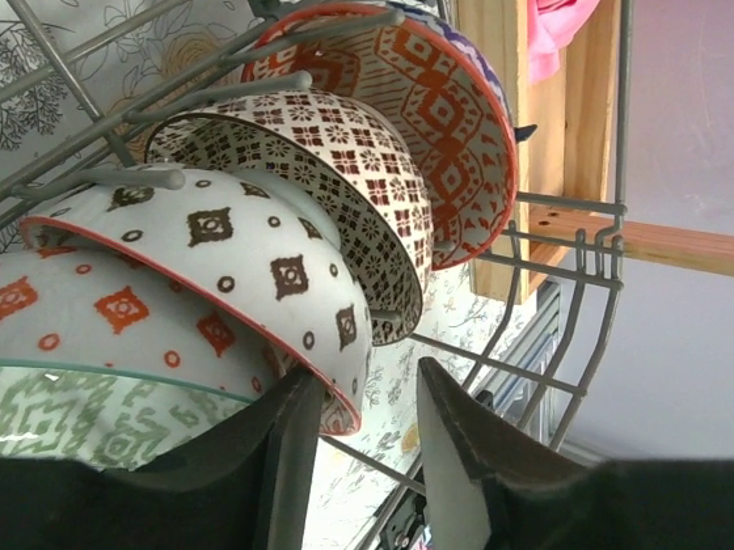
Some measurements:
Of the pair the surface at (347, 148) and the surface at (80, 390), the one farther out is the surface at (80, 390).
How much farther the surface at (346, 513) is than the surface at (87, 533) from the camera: 375mm.
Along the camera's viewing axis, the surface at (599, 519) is 30mm out.
